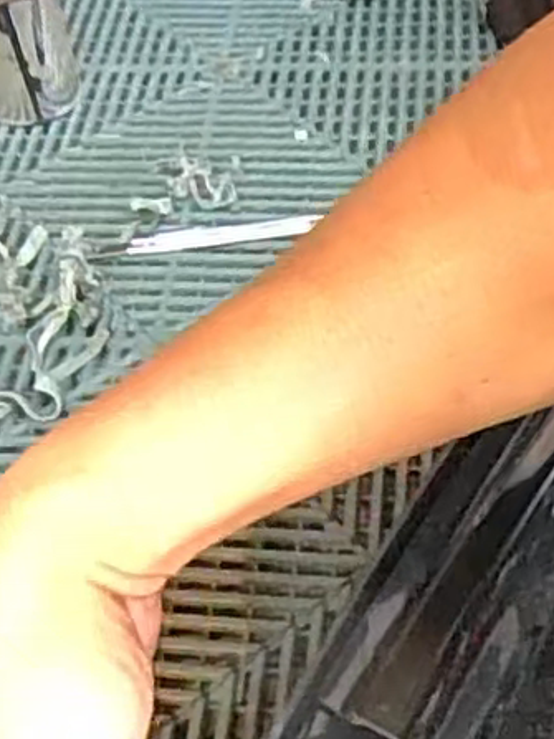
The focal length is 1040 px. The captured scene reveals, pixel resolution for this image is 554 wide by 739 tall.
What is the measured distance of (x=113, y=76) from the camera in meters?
0.811

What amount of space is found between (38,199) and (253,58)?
0.675ft

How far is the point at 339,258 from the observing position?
248 millimetres

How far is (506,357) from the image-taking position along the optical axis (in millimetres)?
251

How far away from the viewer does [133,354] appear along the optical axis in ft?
2.053

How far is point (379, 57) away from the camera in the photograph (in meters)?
0.791

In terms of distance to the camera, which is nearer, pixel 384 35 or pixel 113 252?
pixel 113 252

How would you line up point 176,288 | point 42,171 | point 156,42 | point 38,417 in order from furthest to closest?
1. point 156,42
2. point 42,171
3. point 176,288
4. point 38,417

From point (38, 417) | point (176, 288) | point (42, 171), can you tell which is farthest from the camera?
point (42, 171)

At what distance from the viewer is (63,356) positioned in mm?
633

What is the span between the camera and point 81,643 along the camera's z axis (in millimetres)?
234

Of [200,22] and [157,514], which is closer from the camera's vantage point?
[157,514]

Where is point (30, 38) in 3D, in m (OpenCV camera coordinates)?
(-0.168, -0.226, 0.724)

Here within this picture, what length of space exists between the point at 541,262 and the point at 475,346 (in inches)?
0.98

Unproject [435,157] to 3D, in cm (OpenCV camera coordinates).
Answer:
(3.8, -5.0, 25.0)

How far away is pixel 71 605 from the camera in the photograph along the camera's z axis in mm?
235

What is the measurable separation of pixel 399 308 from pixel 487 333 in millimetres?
22

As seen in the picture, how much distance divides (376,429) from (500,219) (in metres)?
0.058

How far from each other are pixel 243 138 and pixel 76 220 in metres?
0.134

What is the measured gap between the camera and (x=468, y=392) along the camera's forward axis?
0.256 m

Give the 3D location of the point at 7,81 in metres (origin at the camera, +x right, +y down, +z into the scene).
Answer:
(-0.193, -0.206, 0.758)

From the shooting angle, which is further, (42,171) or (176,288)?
(42,171)

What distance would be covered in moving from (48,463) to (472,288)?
4.16 inches
